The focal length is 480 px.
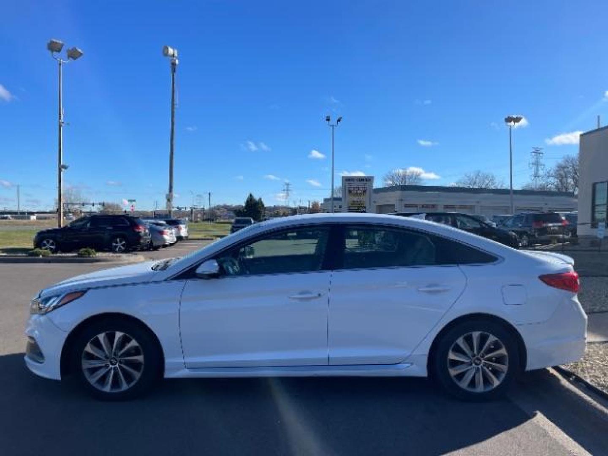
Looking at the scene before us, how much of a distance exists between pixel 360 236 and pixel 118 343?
2.29 m

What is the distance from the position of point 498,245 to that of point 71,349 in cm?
387

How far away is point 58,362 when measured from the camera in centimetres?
407

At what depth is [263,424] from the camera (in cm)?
373

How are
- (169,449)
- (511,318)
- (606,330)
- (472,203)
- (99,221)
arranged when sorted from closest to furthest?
(169,449), (511,318), (606,330), (99,221), (472,203)

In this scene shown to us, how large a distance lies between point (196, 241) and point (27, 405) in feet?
87.8

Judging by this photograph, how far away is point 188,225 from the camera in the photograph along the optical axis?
214 ft

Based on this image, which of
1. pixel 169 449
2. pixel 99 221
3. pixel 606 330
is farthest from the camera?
pixel 99 221

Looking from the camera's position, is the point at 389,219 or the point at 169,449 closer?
the point at 169,449

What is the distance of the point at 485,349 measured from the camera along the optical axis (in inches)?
162

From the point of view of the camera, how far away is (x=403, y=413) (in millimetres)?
3943

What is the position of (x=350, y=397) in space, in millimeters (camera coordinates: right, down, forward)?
(416, 1506, 4289)

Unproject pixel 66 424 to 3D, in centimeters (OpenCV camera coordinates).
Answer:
(-183, 152, 371)

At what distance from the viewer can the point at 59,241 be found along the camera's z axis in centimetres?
1886

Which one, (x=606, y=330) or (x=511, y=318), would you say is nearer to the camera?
(x=511, y=318)

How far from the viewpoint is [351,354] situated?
405 cm

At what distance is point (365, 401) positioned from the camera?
4199 millimetres

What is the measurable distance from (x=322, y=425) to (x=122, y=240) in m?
17.5

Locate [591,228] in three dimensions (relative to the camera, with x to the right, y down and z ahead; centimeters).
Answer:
(1229, 3, 2059)

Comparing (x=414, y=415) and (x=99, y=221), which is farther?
(x=99, y=221)

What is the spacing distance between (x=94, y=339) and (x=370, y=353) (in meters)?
2.34

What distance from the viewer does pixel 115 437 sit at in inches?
138

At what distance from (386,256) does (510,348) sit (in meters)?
1.31
